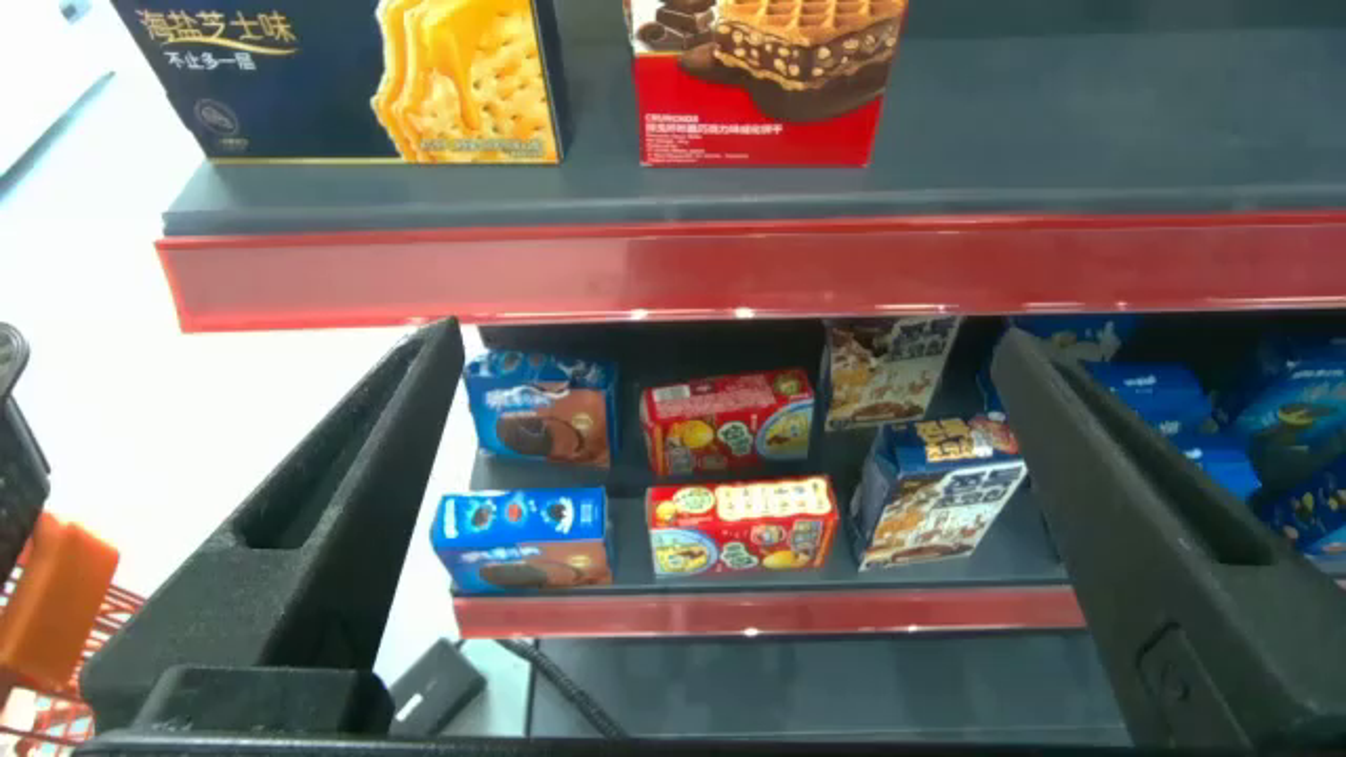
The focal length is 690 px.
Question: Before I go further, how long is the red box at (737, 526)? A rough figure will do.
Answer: 150 mm

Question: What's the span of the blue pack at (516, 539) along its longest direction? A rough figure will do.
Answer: 138 mm

